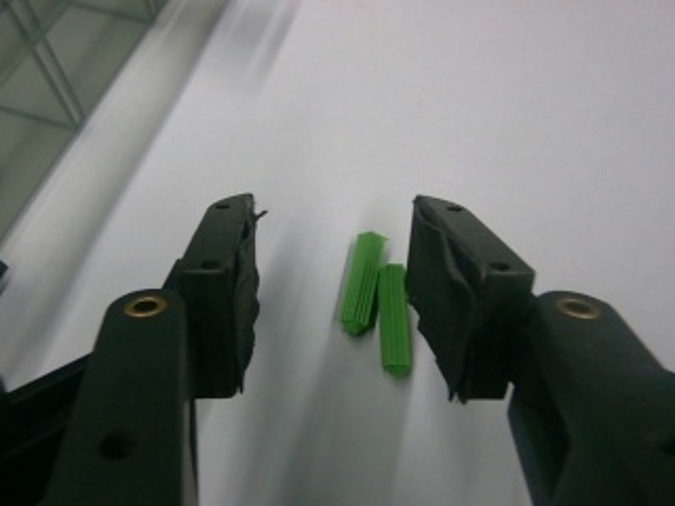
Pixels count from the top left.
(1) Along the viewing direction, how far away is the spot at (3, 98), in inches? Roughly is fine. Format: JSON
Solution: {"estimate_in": 4}
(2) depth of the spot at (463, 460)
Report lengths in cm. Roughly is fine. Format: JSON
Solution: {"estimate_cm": 10}
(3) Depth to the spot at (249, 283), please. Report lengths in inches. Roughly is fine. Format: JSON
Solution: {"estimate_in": 3}
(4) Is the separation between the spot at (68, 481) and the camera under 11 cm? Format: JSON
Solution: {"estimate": true}
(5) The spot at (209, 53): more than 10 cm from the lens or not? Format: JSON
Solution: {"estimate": true}
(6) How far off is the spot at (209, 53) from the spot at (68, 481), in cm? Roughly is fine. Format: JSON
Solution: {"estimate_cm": 14}
